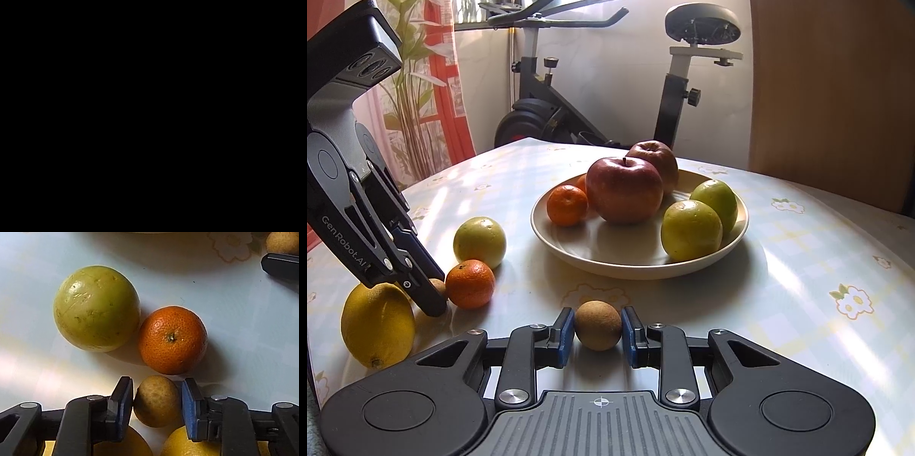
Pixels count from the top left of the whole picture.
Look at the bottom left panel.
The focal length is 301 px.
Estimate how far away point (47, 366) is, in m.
0.16
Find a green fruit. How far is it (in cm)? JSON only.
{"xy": [97, 308], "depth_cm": 13.2}
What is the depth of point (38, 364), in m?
0.16
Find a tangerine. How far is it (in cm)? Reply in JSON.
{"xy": [172, 340], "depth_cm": 14.0}
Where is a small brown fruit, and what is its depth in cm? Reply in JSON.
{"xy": [157, 401], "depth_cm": 13.4}
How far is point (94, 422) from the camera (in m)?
0.09
